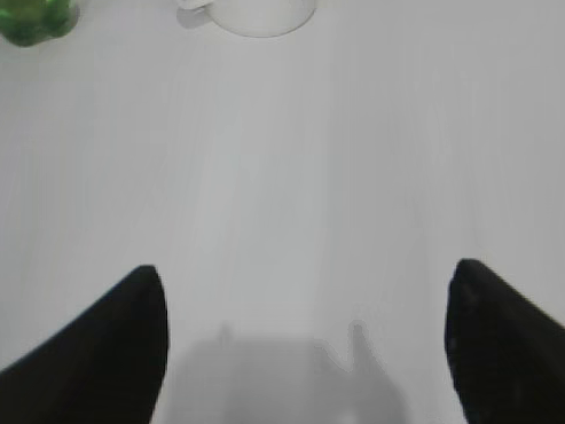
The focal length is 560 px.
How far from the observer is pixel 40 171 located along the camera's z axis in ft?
1.131

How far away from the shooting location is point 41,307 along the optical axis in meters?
0.297

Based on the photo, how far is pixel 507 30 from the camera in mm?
401

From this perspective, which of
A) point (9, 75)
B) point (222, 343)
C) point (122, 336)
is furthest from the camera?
point (9, 75)

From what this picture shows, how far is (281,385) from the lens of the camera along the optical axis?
271 mm

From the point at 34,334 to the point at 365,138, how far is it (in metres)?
0.213

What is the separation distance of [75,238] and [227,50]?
169mm

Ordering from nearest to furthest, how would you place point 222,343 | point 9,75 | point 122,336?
1. point 122,336
2. point 222,343
3. point 9,75

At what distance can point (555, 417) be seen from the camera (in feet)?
0.241

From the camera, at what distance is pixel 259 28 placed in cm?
39.9

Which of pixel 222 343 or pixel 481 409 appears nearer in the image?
pixel 481 409

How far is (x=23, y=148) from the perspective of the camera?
35.4cm

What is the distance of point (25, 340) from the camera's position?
0.946 ft

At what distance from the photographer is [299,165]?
34.1 cm

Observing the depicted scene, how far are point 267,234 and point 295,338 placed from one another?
62 mm

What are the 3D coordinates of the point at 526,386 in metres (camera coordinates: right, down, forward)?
(0.036, 0.026, 0.083)

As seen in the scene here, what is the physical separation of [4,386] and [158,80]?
32.8 cm

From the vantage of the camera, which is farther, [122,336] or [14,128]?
[14,128]

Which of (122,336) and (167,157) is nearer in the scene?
(122,336)

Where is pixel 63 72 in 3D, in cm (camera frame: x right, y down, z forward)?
(-14.8, -9.5, 39.0)

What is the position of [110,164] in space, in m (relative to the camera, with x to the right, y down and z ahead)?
(-0.103, -0.029, 0.346)

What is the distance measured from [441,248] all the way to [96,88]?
0.246 m

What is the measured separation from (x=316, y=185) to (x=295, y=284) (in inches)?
2.58
